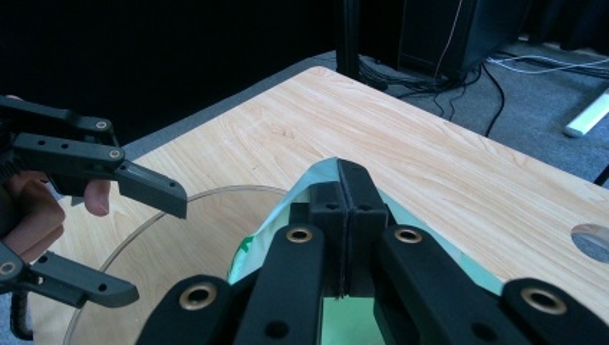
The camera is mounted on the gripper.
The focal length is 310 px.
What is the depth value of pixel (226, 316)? 54 mm
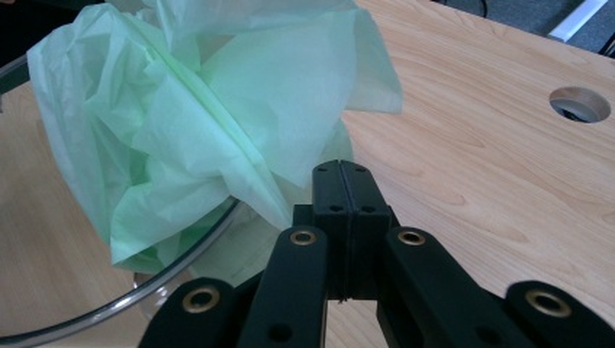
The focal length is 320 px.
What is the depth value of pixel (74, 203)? 309 mm
